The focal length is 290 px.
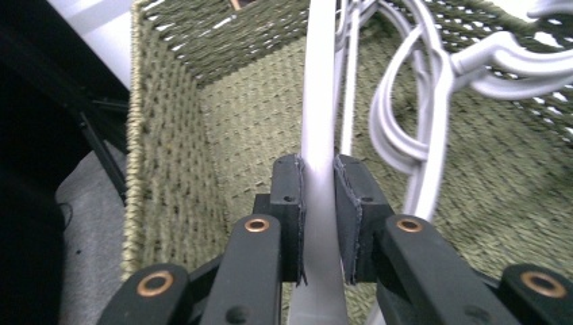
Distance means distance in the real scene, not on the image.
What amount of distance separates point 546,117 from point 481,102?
4.5 cm

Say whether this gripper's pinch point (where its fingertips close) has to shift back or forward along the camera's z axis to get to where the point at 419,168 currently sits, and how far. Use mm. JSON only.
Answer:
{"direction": "forward", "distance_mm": 55}

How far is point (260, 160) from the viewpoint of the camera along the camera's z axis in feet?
0.928

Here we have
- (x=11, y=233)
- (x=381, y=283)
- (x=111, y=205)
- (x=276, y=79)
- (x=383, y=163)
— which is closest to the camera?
(x=381, y=283)

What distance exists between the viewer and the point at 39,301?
3.153 feet

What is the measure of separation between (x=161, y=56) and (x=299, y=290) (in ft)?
0.935

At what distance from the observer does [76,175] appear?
1356 millimetres

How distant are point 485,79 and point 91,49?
1282 mm

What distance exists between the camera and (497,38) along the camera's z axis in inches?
5.98

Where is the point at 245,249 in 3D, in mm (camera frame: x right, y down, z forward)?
(-9, 18, 62)

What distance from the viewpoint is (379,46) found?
0.319m

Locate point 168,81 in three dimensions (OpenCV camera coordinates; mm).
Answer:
(-114, -77, 281)

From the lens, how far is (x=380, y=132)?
0.648 ft

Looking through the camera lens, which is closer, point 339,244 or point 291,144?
point 339,244

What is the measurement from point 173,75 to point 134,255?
230mm

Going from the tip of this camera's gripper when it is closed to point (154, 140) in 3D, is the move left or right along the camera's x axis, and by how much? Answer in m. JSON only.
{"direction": "left", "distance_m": 0.096}

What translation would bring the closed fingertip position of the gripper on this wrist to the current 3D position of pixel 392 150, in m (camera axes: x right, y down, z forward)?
(0.059, -0.015, 0.077)

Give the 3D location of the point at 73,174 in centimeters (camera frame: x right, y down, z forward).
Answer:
(-99.1, 5.3, 135.3)

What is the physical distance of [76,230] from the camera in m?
1.230

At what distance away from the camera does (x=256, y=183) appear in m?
0.269

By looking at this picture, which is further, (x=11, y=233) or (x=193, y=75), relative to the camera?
(x=11, y=233)

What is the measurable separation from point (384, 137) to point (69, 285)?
1338 millimetres

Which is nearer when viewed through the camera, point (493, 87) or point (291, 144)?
point (493, 87)

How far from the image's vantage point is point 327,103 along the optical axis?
0.094m

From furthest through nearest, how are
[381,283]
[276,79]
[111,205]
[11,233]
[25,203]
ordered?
[111,205] → [25,203] → [11,233] → [276,79] → [381,283]

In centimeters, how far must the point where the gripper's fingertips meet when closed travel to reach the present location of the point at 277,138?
18.2

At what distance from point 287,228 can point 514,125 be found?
23.2cm
